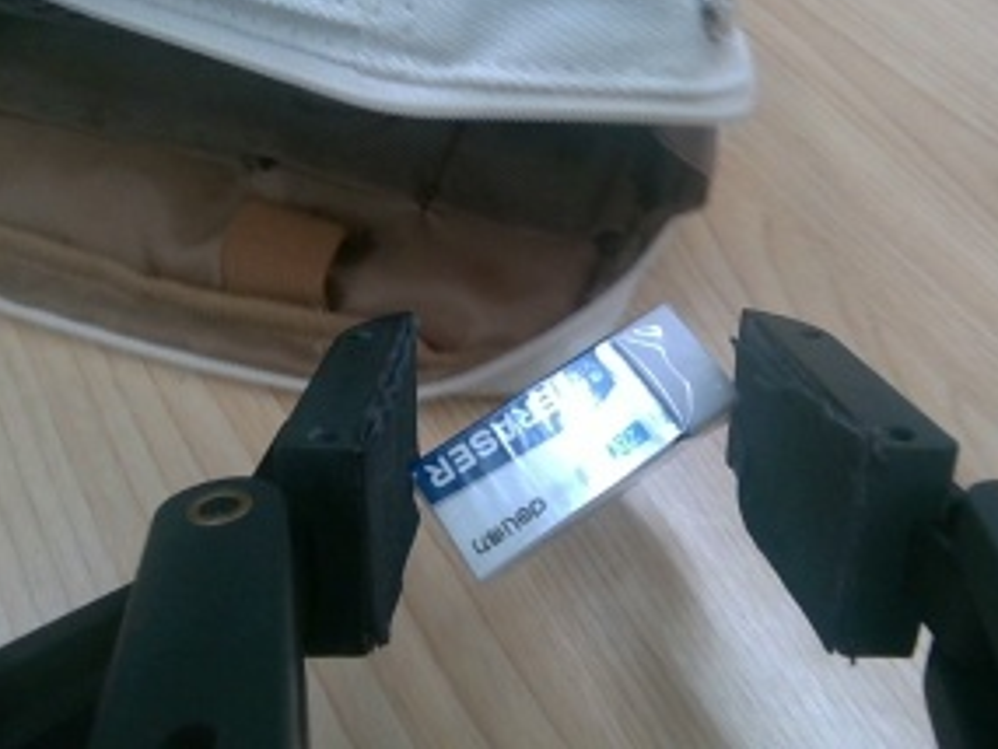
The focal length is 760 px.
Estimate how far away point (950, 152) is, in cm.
18.2
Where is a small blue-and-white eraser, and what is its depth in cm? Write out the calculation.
Location: (551, 453)
Edge pixels: (445, 524), (704, 351)
Apparent span = √((704 − 445)² + (524 − 351)²) = 311 px
True span ≈ 3.7 cm
Distance from the camera = focal length × true span / apparent span = 760 × 3.7 / 311 = 9.0 cm
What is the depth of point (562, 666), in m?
0.135
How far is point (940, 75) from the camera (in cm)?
19.3
